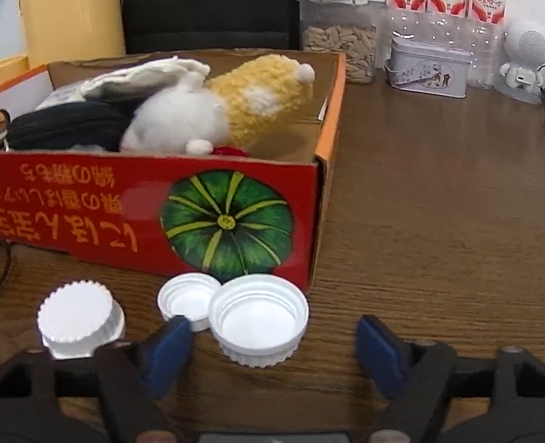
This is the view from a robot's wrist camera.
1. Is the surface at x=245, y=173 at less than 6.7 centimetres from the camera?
No
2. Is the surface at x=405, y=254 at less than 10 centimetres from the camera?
No
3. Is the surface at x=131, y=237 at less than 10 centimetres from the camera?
No
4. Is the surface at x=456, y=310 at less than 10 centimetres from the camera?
No
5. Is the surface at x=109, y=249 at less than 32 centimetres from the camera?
Yes
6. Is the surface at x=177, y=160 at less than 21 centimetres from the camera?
Yes
